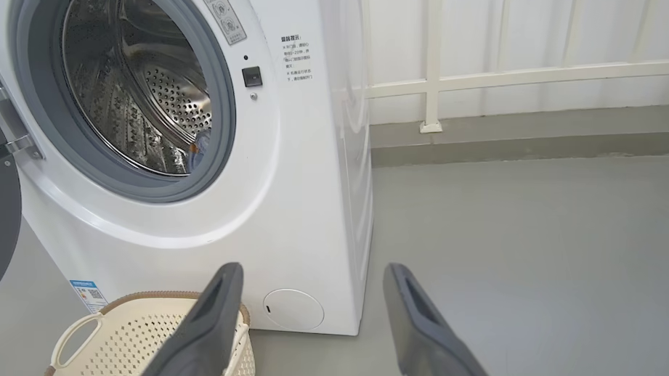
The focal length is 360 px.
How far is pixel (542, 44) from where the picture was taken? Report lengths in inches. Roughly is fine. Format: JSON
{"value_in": 41}
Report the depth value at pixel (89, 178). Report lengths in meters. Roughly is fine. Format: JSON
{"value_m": 0.52}
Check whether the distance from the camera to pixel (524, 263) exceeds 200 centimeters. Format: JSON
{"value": false}
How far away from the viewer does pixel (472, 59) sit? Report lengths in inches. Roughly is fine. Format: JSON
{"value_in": 43}
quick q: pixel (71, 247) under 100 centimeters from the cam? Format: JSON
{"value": true}
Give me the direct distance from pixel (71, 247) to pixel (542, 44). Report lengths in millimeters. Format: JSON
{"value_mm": 1230}
